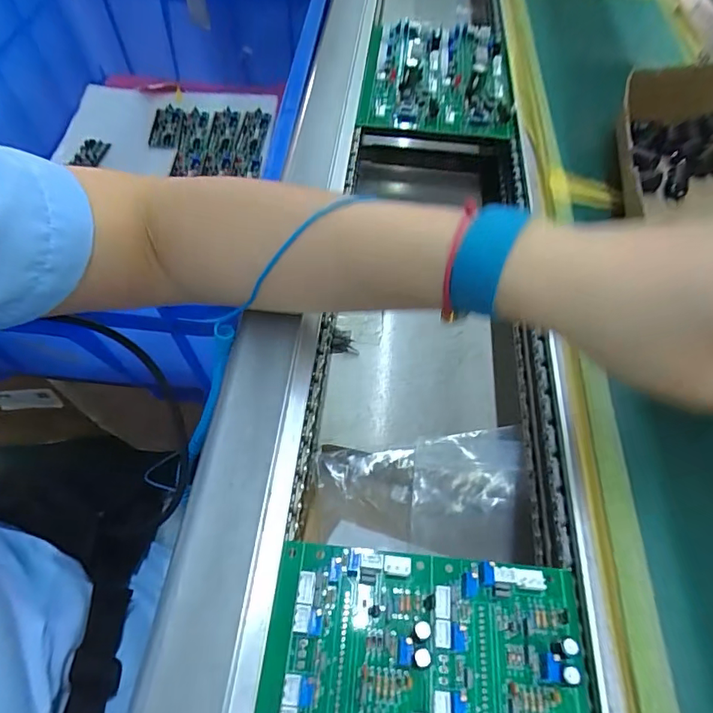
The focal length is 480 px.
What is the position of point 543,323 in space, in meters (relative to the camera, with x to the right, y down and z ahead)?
(0.074, -0.013, 0.191)

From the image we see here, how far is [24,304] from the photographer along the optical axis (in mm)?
212

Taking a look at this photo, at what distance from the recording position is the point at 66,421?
3.373 feet

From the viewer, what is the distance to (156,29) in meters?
0.770

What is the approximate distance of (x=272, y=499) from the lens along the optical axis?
0.231 meters

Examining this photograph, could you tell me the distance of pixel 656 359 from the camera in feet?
0.583

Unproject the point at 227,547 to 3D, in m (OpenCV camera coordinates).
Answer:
(-0.057, 0.085, 0.212)

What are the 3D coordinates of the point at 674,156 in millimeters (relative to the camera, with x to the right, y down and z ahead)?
(241, -151, 362)

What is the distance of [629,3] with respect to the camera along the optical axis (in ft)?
1.881

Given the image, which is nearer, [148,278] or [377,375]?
[148,278]

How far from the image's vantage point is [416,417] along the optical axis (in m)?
0.376

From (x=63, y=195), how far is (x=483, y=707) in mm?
278

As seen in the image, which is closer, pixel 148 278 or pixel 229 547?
pixel 229 547

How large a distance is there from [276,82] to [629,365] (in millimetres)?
855

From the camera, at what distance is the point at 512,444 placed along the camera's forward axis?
0.312m

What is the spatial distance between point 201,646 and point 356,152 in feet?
1.192

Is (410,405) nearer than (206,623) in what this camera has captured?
No

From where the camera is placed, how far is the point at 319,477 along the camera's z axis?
31.8cm

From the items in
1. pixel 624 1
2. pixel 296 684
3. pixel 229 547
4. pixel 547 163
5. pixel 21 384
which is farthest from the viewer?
pixel 21 384

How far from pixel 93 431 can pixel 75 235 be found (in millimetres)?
962

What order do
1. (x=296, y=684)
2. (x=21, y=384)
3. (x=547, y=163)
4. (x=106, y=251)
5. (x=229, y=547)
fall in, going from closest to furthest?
(x=296, y=684) < (x=229, y=547) < (x=106, y=251) < (x=547, y=163) < (x=21, y=384)

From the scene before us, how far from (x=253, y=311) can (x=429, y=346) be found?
192 mm

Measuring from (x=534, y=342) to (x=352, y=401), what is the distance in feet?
0.485
